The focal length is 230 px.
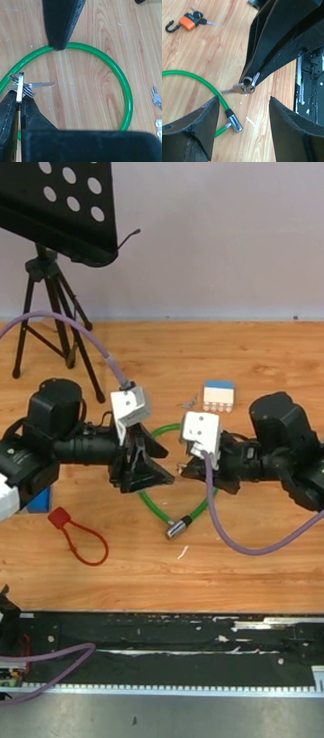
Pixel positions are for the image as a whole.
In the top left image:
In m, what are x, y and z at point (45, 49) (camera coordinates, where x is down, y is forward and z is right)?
(-0.051, 0.369, -0.058)

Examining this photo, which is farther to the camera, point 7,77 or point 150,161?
point 7,77

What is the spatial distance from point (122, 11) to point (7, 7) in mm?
217

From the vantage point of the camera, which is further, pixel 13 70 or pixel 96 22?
pixel 96 22

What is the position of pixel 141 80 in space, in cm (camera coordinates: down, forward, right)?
(-0.2, 44.1, 10.3)

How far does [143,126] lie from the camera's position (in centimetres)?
42.6

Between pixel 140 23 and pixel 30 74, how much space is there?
23.9 cm

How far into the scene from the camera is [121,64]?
43.2cm

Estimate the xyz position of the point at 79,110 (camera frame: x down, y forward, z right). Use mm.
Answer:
(47, 383, -5)

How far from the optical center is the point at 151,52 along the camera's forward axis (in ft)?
1.52

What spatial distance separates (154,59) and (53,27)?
0.35 metres

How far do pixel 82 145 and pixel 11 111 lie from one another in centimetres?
7.9

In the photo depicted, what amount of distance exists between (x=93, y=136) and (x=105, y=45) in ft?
1.31

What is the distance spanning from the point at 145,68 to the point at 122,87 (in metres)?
0.06

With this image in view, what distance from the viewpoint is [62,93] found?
0.38 m

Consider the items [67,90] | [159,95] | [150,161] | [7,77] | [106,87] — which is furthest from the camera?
[159,95]

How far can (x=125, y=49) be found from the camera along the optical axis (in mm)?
440

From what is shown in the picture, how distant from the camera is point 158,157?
36 millimetres

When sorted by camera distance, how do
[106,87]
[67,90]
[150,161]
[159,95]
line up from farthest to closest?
[159,95], [106,87], [67,90], [150,161]

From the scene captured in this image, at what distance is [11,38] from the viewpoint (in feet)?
1.17

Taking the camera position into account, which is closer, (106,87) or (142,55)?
(106,87)

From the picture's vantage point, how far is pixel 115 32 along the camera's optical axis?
0.44 metres

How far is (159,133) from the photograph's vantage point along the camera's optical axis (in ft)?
1.40
